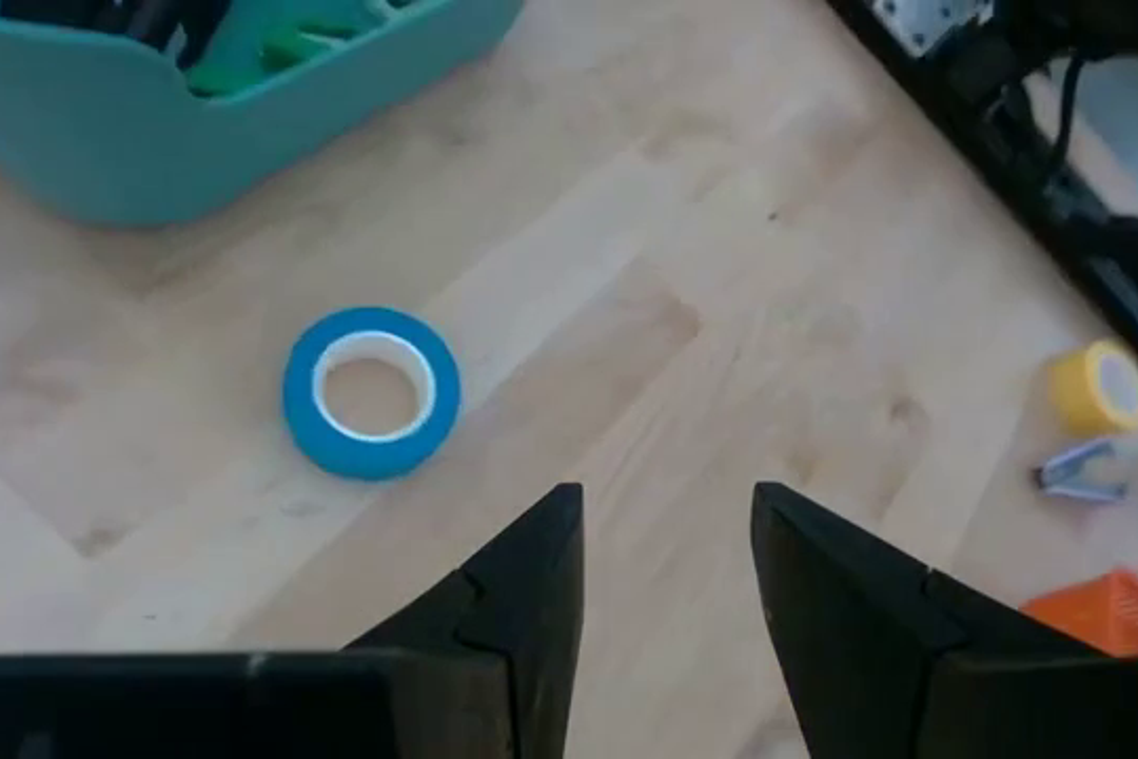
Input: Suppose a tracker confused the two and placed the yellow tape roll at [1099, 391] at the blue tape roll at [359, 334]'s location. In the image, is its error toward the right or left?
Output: left
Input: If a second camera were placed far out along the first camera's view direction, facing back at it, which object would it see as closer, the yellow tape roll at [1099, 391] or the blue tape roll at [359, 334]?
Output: the yellow tape roll
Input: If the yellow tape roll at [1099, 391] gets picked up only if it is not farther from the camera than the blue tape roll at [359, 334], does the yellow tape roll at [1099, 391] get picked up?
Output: no
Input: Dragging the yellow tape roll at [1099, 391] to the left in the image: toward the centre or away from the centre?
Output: toward the centre
